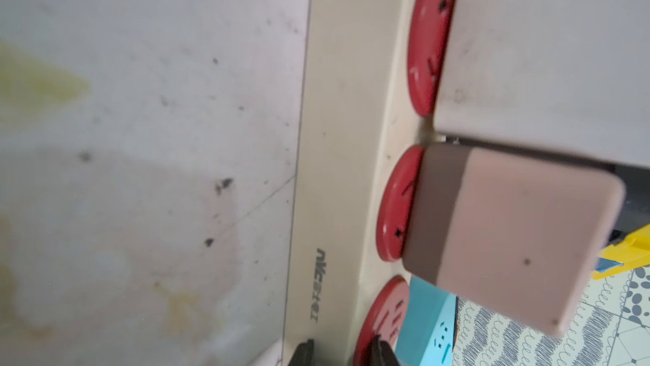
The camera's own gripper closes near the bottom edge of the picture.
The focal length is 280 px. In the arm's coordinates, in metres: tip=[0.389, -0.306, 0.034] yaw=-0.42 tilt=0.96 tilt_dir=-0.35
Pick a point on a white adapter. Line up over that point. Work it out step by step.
White adapter: pixel (592, 57)
Where the gripper would land: (342, 358)
Offset right in the picture ≈ 0.026 m
Offset up in the picture ≈ 0.087 m
Picture right, in the arm's axes = (cos(yaw), sin(yaw)) = (cos(-0.42), sin(-0.42)) = (0.913, -0.408)
Picture up, in the arm's axes = (-sin(yaw), cos(yaw)) = (0.408, 0.913)
Move = offset right × picture right + offset up × picture up = 0.026 × (0.913, -0.408) + 0.087 × (0.408, 0.913) = (0.059, 0.069) m
Goal = tip + move = (0.389, -0.306) + (0.059, 0.069) = (0.448, -0.237) m
Length of the move = √(0.059² + 0.069²) = 0.091 m
Already lined up (within 0.02 m)? 0.091 ≥ 0.02, so no
